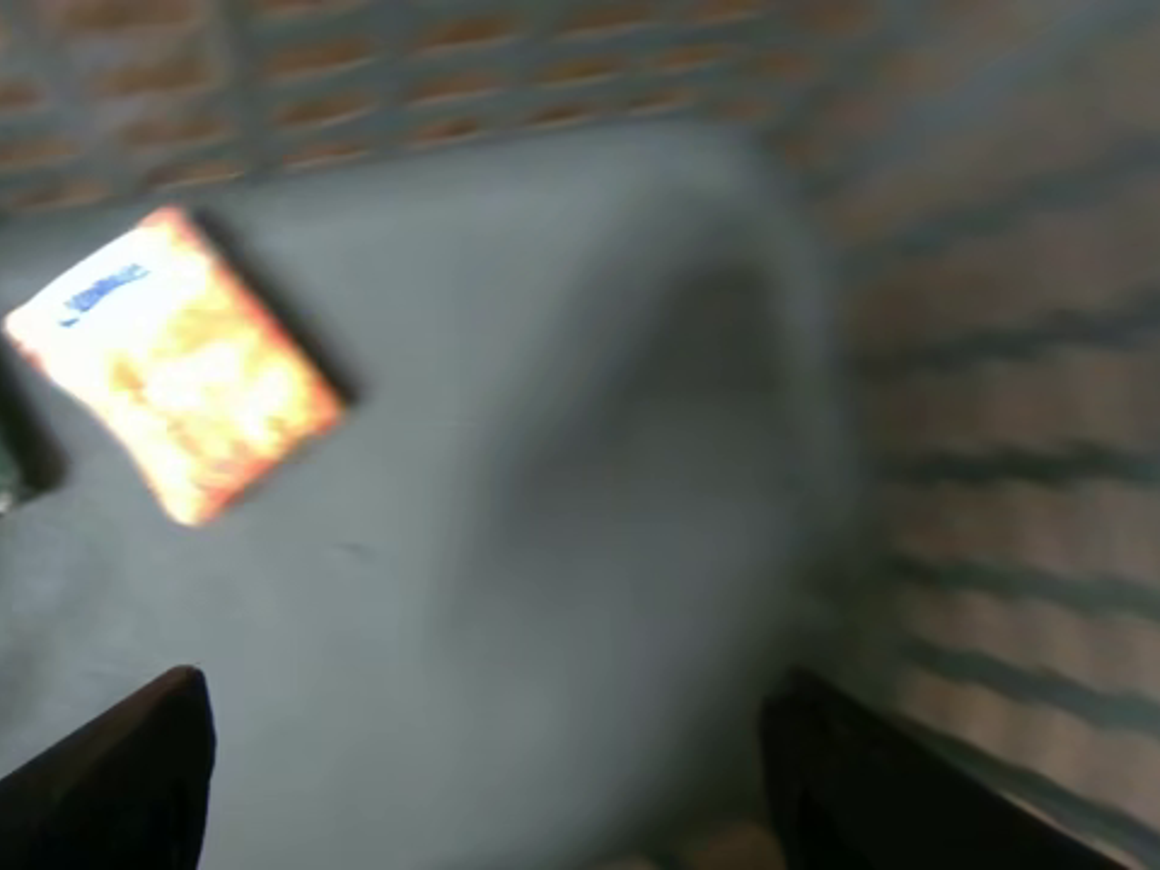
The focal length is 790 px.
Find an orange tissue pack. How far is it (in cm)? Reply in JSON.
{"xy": [151, 334], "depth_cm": 20.9}
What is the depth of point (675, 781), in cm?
26.3
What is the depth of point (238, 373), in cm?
21.5
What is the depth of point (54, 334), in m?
0.20
